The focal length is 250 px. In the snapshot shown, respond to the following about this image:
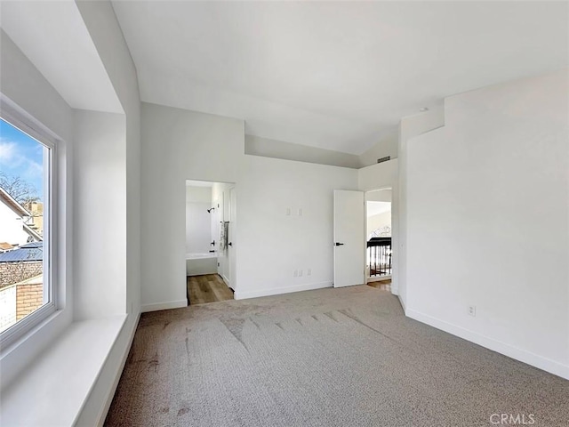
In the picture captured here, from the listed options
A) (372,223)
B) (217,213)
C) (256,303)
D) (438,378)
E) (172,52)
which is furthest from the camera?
(372,223)

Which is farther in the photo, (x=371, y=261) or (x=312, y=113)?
(x=371, y=261)

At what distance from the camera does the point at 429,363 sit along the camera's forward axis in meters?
2.38

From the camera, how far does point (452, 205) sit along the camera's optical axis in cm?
308

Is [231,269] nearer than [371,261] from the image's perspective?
Yes

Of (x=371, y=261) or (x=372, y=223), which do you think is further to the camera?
(x=372, y=223)

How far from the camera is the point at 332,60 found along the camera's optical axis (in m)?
2.65

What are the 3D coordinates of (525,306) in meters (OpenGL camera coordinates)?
(2.37, -0.91, -2.44)

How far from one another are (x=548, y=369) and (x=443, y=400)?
1.27m

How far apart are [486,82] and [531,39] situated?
2.10 ft

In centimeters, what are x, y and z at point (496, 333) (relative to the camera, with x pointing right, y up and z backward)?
(225, -127, -265)

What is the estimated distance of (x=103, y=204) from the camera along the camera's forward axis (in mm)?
2219

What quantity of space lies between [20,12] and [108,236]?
1589mm

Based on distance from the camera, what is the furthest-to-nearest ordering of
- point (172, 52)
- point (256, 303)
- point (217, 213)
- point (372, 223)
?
1. point (372, 223)
2. point (217, 213)
3. point (256, 303)
4. point (172, 52)

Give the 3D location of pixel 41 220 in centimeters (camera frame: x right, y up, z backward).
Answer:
(-175, -5, -179)

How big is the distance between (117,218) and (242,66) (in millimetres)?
2111

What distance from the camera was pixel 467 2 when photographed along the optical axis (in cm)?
184

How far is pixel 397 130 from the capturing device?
470 cm

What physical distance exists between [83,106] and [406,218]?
399 centimetres

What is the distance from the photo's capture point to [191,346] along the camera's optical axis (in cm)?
267

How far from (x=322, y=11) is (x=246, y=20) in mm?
672

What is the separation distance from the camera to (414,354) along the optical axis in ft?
8.31

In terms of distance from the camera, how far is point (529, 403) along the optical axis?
1.88 meters
